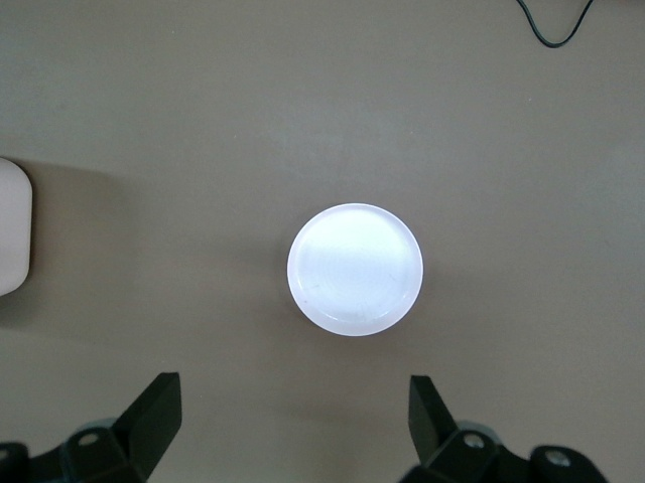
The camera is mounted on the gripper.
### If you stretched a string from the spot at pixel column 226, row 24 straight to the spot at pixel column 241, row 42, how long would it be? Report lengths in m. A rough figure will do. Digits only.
0.03

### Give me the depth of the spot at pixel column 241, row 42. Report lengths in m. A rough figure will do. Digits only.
0.52

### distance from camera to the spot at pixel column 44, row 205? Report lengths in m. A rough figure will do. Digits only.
0.56

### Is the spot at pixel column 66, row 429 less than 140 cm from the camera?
Yep.

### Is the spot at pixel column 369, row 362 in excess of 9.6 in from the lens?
Yep.

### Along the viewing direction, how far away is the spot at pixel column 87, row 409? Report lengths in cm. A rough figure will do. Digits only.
60

